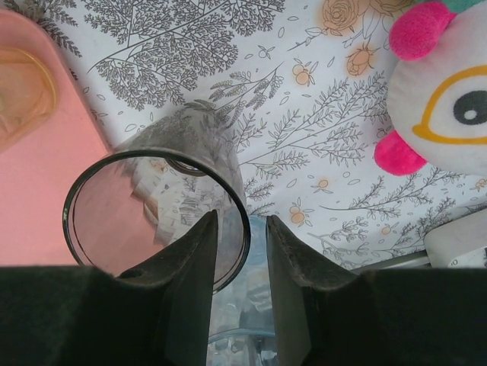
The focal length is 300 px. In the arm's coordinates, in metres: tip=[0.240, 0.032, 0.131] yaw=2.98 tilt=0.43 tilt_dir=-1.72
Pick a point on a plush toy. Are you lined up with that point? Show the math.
Plush toy: at (442, 91)
Spot straight below the gripper: (241, 220)
Error right in the picture ≈ 0.121 m
Error up in the picture ≈ 0.053 m
Picture right, in the arm's axes = (cos(yaw), sin(yaw)) = (cos(2.98), sin(2.98)) = (-0.987, 0.161)
Picture up, in the arm's axes = (-sin(yaw), cos(yaw)) = (-0.161, -0.987)
Move = error right * picture right + error up * picture up = 0.121 * (-0.987, 0.161) + 0.053 * (-0.161, -0.987) = (-0.128, -0.033) m
Goal = tip + move = (0.240, 0.032) + (-0.128, -0.033) = (0.112, -0.001) m
Length of the move = sqrt((-0.128)^2 + (-0.033)^2) = 0.132 m
Lined up (within 0.02 m)? 0.132 >= 0.02, so no
